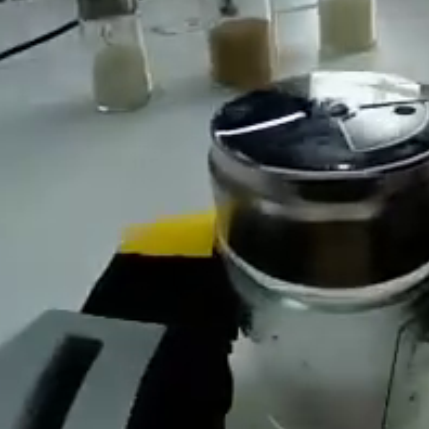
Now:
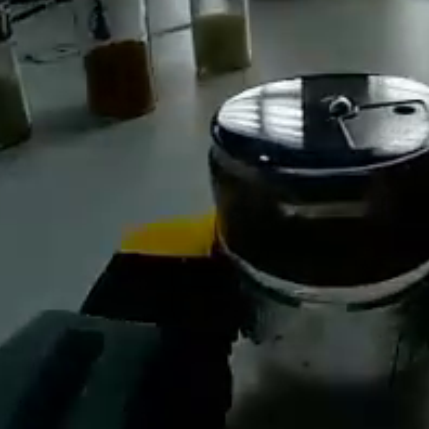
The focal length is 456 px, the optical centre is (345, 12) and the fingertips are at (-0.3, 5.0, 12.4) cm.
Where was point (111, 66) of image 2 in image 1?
[235, 40]
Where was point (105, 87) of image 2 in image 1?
[228, 60]
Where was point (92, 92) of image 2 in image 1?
[216, 63]
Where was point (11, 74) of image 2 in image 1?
[135, 45]
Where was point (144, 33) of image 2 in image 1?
[268, 11]
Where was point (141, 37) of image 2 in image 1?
[266, 15]
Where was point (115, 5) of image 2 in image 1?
out of view
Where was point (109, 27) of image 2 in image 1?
[236, 3]
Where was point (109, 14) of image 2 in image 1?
out of view
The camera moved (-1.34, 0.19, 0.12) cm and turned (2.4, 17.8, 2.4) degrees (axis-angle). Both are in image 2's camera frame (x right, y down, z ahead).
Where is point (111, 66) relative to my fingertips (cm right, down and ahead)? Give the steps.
Match in image 1: (235, 40)
Lens distortion: too large to triangulate
Depth by eye: about 27.3 cm
Right of the camera: about -15.6 cm
Down from the camera: about 3.6 cm
Offset = (right, down, depth) - fingertips = (-15.6, 3.6, 27.3) - (-0.3, 5.0, 12.4) = (-15.3, -1.4, 14.9) cm
Is that point where the fingertips would close? no
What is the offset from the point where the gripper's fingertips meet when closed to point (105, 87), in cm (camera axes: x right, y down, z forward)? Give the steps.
Match in image 1: (228, 60)
Lens distortion: too large to triangulate
Depth by eye: about 27.3 cm
Right of the camera: about -16.2 cm
Down from the camera: about 5.1 cm
Offset = (right, down, depth) - fingertips = (-16.2, 5.1, 27.3) - (-0.3, 5.0, 12.4) = (-15.9, 0.1, 14.9) cm
Is that point where the fingertips would close? no
